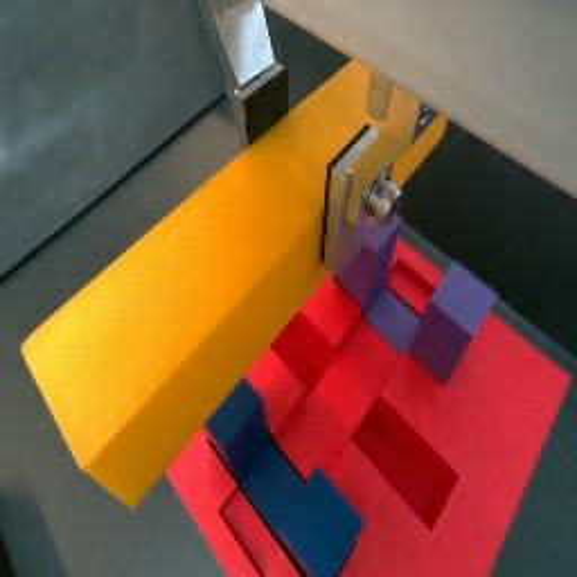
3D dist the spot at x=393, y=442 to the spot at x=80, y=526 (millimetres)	251
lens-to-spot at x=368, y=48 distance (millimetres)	70
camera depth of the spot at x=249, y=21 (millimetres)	118
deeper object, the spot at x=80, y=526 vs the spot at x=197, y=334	spot at x=80, y=526
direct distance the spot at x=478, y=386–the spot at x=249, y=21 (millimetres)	233
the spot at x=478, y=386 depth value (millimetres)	248
